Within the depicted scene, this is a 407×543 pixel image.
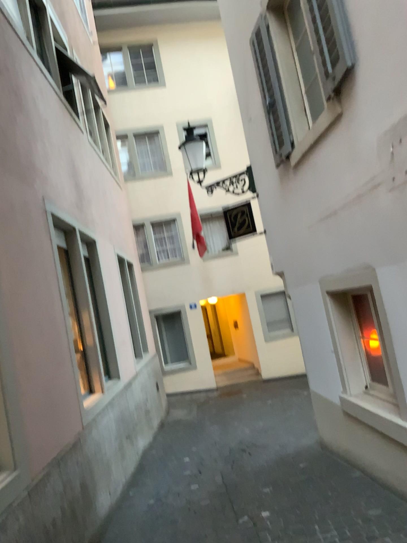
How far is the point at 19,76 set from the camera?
448 cm

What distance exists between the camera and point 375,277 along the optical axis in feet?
11.5

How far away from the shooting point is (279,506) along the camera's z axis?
3857 millimetres

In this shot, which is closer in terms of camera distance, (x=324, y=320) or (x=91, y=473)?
(x=91, y=473)

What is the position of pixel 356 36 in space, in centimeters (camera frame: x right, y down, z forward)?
(102, -152, 301)

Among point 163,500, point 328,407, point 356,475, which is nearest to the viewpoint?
point 356,475

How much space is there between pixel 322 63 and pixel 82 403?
388 cm

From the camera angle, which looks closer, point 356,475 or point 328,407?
point 356,475

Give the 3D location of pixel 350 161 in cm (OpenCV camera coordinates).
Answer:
(112, -79, 344)

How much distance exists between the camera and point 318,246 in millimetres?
4469

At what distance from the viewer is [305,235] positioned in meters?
4.82

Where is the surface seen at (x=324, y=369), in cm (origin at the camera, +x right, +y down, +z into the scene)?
(132, 112, 492)

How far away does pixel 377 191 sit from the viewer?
10.2ft

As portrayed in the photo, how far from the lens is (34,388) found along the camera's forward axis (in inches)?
133

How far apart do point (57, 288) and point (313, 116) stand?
305 centimetres

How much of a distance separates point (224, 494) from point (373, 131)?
11.5 feet

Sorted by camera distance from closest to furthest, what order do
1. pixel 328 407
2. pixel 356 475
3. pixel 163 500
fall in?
pixel 356 475 → pixel 163 500 → pixel 328 407

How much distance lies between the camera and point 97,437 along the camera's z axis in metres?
4.66

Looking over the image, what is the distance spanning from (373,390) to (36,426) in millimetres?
2876

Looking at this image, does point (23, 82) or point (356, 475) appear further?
point (23, 82)

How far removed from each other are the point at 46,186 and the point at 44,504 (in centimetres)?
295

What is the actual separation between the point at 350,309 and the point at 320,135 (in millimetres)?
1664

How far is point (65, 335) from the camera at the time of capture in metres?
4.52
